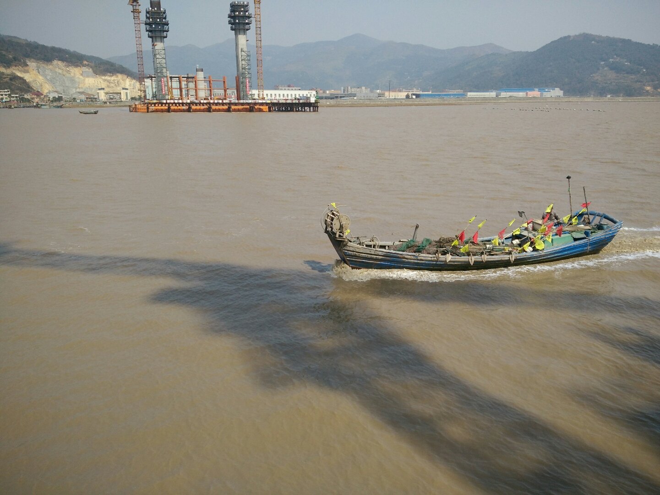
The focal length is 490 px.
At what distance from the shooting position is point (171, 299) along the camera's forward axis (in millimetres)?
12695

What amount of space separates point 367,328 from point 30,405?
6.74m

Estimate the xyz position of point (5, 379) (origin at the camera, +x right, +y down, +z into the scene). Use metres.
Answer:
(-6.16, 2.50, 9.21)

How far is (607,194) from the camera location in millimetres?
22953

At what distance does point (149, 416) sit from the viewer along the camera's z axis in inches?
322

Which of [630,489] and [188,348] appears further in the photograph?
[188,348]

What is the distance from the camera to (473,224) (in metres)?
18.4

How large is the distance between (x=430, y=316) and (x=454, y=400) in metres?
3.40

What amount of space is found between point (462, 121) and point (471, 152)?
40451 millimetres

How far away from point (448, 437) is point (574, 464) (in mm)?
1804

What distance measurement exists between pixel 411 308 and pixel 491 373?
3.13 metres

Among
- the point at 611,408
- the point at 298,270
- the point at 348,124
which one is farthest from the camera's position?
the point at 348,124

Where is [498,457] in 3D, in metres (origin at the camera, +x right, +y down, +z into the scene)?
(2.51, 3.13, 7.24)

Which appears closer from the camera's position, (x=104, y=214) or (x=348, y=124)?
(x=104, y=214)

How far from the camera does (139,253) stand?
52.5ft

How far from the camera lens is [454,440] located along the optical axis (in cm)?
755

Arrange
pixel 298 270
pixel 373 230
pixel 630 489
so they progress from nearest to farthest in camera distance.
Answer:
1. pixel 630 489
2. pixel 298 270
3. pixel 373 230

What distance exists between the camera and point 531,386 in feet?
29.3

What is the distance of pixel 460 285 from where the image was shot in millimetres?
13375

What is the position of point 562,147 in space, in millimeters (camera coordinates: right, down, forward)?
(18808, -8124, 39312)

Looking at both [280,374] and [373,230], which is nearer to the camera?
[280,374]

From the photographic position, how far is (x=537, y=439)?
7.58m

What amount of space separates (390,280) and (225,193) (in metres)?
13.6
